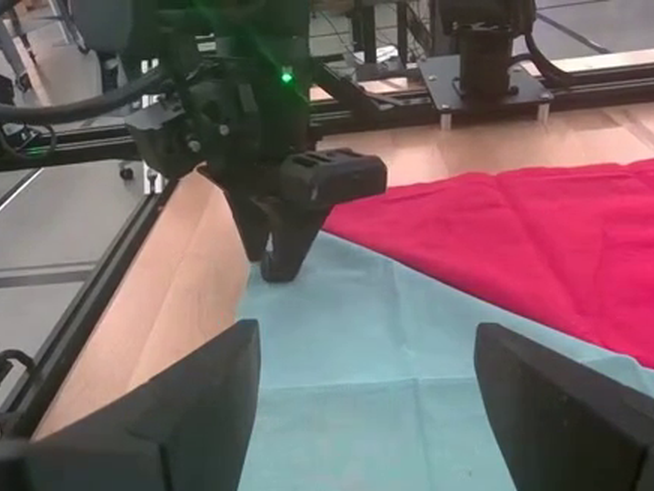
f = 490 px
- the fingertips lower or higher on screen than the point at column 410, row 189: lower
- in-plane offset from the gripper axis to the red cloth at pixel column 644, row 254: right: 20.5 cm; down: 5.1 cm
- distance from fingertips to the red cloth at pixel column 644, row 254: 30.2 cm
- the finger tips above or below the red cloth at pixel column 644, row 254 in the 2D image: below
